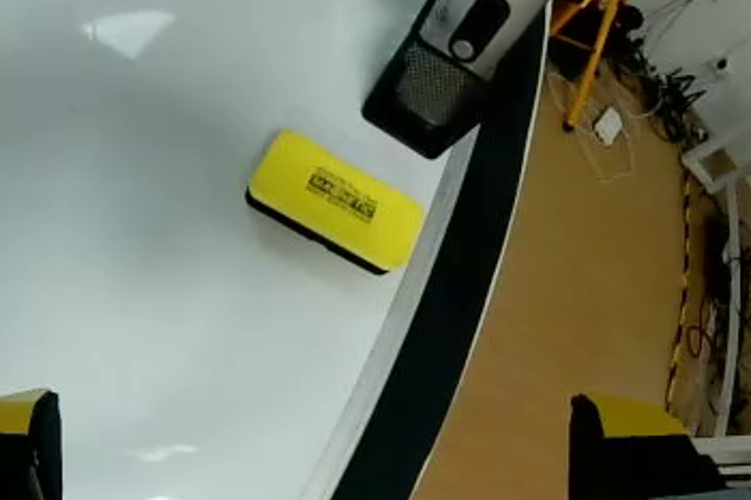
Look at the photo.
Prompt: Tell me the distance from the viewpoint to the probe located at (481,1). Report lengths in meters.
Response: The depth is 0.222m.

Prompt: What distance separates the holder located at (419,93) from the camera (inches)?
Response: Depth: 11.4in.

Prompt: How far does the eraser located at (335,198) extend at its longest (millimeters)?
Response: Roughly 112mm.

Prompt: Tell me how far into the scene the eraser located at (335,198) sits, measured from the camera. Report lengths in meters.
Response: About 0.281m.

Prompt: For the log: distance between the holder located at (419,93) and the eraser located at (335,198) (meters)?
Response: I'd say 0.090m.

